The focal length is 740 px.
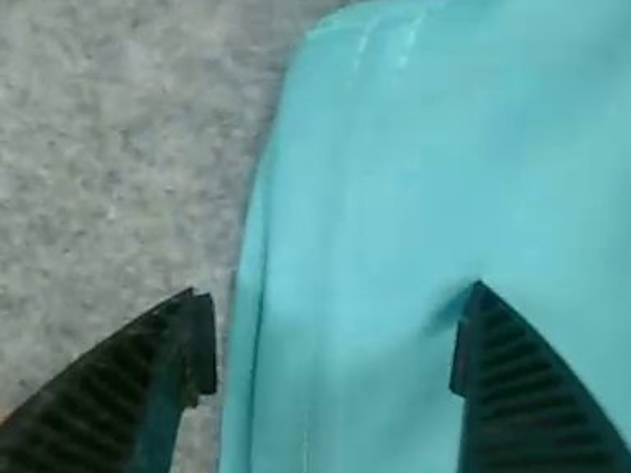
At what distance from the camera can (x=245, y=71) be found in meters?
0.114

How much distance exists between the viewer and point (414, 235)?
0.128 meters

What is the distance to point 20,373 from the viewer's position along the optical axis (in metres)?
0.147

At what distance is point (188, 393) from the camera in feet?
0.394

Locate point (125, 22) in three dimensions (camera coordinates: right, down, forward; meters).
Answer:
(-0.029, -0.032, 0.110)

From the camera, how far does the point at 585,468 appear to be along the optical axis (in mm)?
91

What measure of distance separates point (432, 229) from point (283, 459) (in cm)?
5.9

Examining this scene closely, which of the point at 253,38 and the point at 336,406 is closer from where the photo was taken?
the point at 253,38

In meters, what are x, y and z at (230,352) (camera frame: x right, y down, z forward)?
(-0.016, 0.022, 0.142)

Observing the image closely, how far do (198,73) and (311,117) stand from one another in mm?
19

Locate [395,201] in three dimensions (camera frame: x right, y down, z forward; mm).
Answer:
(13, -6, 125)

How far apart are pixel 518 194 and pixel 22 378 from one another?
0.101 m

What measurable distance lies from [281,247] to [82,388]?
1.70 inches

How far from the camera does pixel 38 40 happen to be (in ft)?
0.366

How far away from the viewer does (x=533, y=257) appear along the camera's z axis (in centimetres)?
12.9

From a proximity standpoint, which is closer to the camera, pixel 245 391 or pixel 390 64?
pixel 390 64

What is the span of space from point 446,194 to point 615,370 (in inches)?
1.80

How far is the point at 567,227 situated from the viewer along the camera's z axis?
127 millimetres

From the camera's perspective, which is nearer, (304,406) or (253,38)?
(253,38)

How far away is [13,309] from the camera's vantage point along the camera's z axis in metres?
0.138

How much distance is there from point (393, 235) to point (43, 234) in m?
0.062
